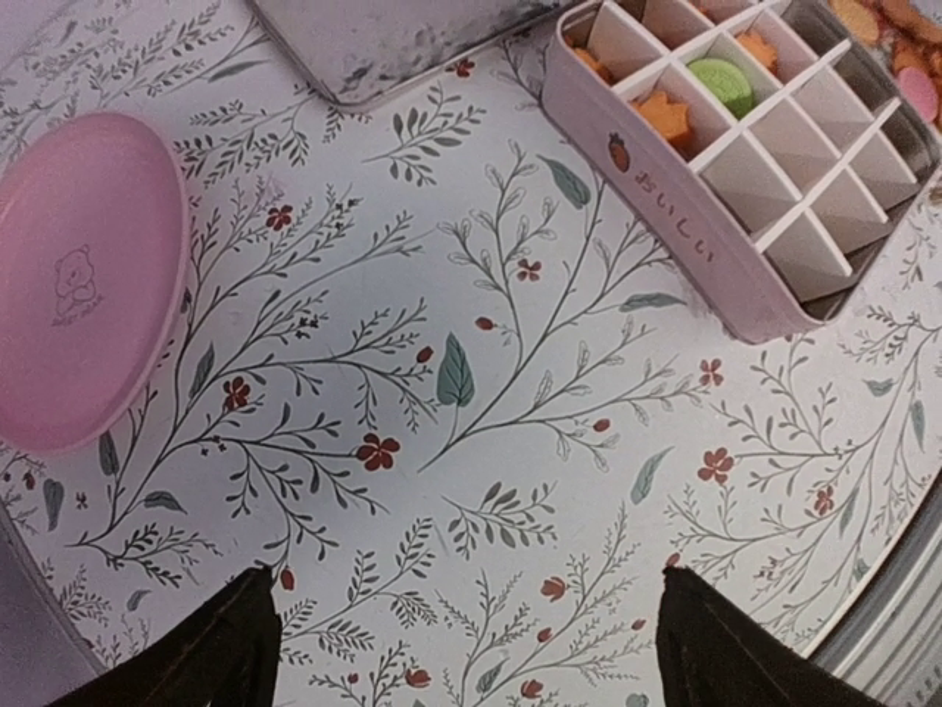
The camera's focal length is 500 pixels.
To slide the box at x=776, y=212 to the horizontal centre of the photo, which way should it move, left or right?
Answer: Left
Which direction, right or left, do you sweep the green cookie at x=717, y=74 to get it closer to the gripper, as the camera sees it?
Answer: Left
